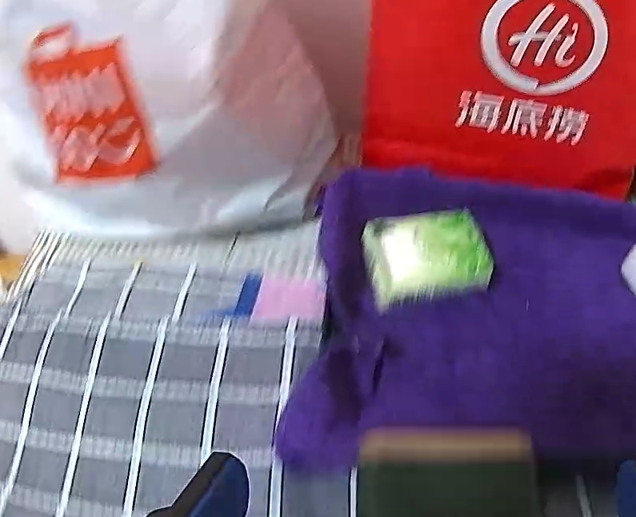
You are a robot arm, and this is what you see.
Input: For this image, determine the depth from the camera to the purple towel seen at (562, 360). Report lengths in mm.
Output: 278 mm
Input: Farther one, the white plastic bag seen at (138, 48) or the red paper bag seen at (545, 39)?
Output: the red paper bag
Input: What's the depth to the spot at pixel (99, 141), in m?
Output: 0.268 m
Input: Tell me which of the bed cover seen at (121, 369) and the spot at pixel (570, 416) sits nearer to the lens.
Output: the spot at pixel (570, 416)
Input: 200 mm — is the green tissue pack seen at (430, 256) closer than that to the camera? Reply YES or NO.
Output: NO
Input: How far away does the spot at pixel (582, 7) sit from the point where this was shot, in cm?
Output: 25.4 cm
